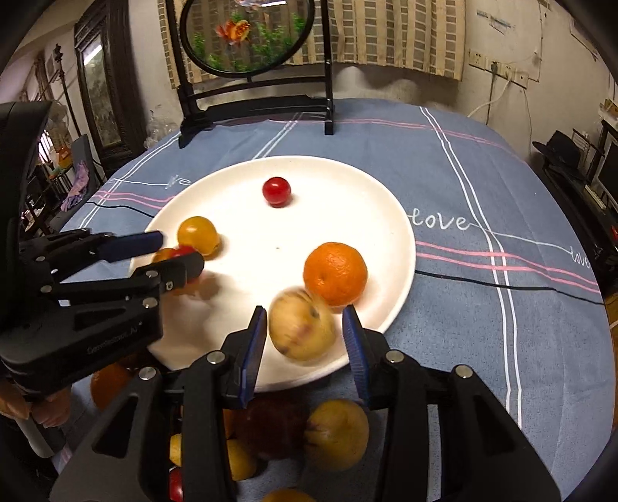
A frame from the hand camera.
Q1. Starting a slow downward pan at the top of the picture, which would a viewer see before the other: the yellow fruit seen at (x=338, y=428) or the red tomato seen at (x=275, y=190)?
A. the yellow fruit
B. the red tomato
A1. B.

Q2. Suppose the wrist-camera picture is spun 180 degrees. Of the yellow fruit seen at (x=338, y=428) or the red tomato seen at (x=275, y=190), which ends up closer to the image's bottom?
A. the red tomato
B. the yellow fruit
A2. A.

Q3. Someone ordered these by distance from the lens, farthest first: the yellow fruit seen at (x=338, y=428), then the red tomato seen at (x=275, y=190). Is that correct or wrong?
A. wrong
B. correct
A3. A.

